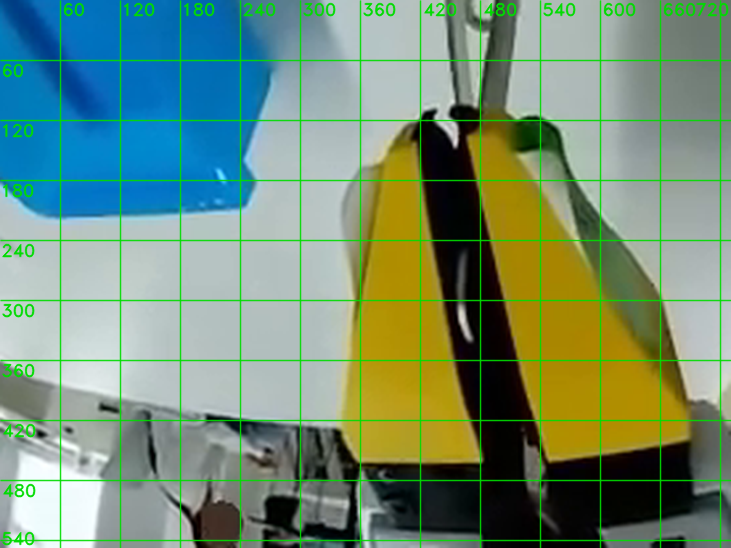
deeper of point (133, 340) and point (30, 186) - Point (133, 340).
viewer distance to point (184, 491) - 2.04 meters.
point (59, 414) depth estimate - 2.72 meters.
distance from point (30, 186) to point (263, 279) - 0.17 meters.
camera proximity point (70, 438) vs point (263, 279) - Point (263, 279).
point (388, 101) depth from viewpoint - 0.20 meters.
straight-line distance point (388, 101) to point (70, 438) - 3.30 meters.
